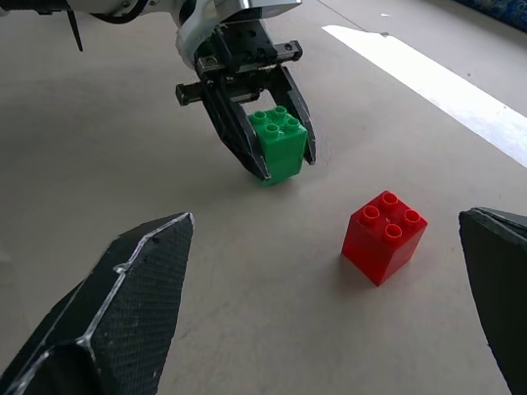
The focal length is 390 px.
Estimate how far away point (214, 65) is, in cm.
24.0
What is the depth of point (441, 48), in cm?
40.0
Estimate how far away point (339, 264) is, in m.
0.22
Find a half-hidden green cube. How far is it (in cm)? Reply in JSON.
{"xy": [282, 134], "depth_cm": 23.3}
